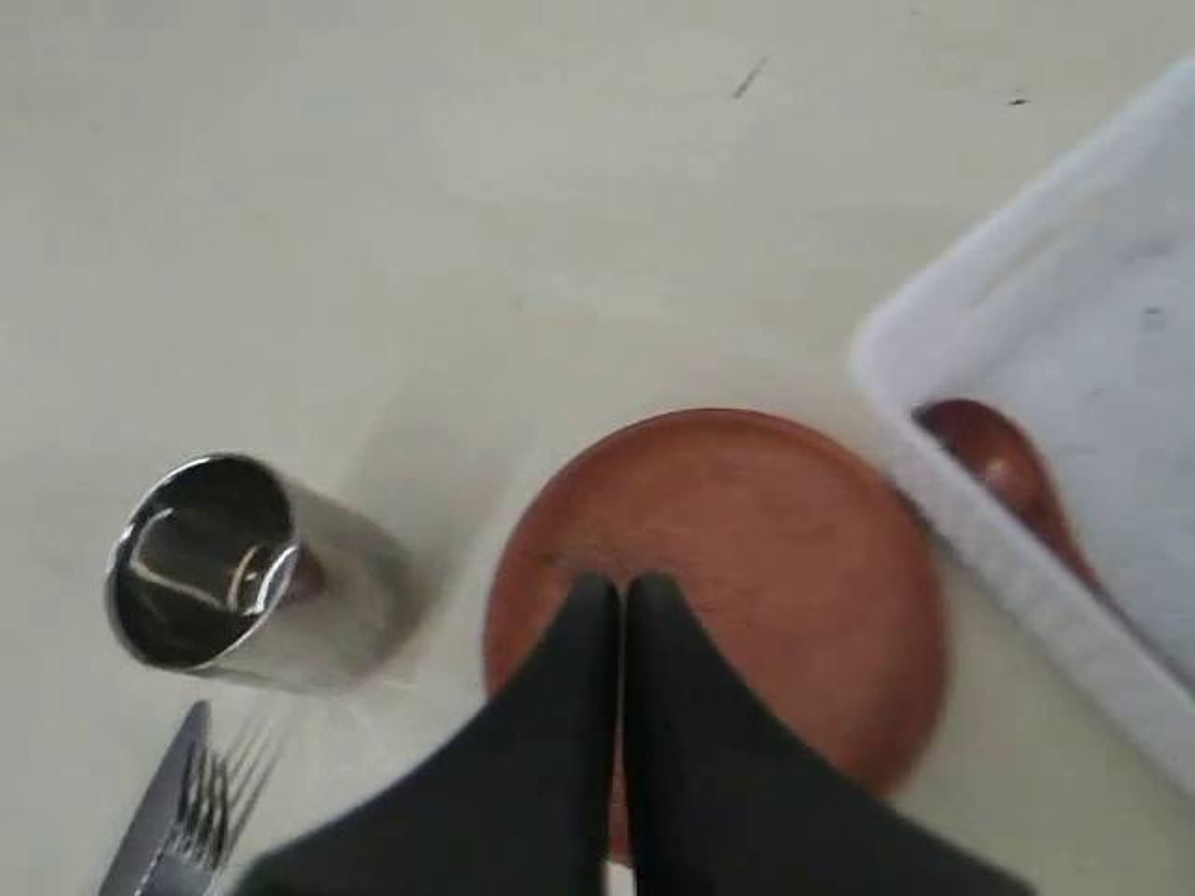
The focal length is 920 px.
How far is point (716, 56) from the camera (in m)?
0.40
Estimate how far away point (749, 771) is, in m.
0.07
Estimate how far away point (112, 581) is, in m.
0.29
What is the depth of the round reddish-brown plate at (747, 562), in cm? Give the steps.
Real size ≈ 14.9 cm
Edge pixels: (516, 524), (946, 635)
Apparent size = √((946 − 516)² + (635 − 524)²) = 444 px
Depth = focal length × real size / apparent size = 920 × 14.9 / 444 = 30.9 cm
